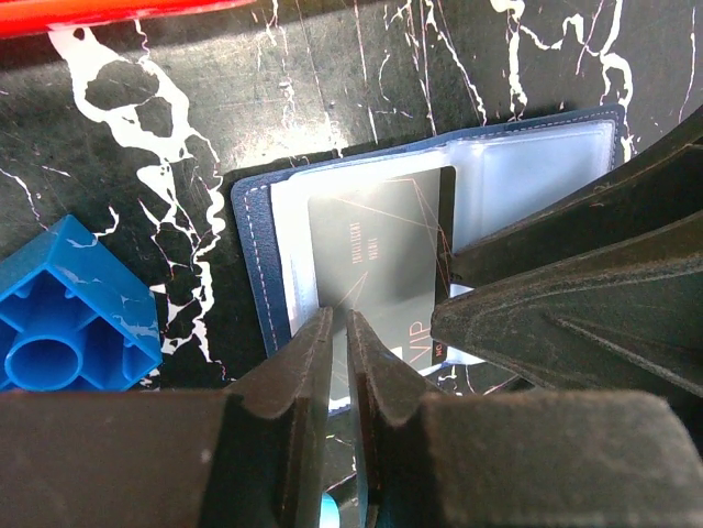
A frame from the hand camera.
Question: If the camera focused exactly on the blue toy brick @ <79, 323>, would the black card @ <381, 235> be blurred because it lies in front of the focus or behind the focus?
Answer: Behind the focus

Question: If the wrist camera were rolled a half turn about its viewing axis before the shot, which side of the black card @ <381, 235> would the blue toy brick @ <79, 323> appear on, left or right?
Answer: Right

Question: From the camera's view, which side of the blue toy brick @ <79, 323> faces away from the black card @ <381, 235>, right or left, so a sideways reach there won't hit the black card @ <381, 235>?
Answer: Left

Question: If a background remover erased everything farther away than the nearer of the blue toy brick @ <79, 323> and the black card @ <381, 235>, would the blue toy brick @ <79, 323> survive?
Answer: Yes

